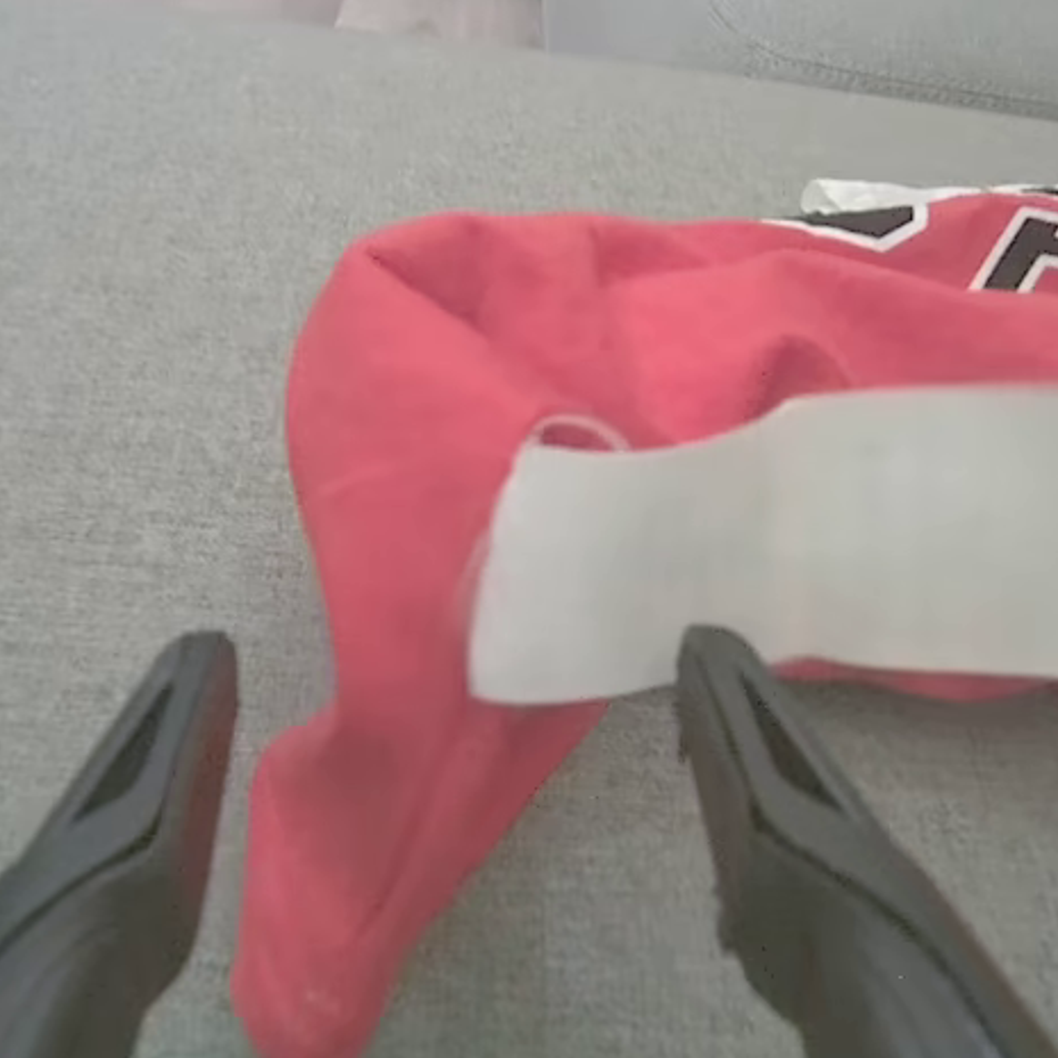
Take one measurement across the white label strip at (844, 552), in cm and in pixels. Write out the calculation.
True size ≈ 3.2 cm
Endpoints: (842, 395), (846, 663)
Size in the image = √((846 − 842)² + (663 − 395)²) = 268 px
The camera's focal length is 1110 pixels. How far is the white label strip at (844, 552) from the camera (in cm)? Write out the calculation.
Depth = focal length × true size / size in the image = 1110 × 3.2 / 268 = 13.3 cm
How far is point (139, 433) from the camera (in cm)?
20.4
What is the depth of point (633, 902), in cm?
15.4
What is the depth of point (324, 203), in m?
0.272
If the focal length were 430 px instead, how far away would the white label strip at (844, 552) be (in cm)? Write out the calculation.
Depth = focal length × true size / size in the image = 430 × 3.2 / 268 = 5.1 cm
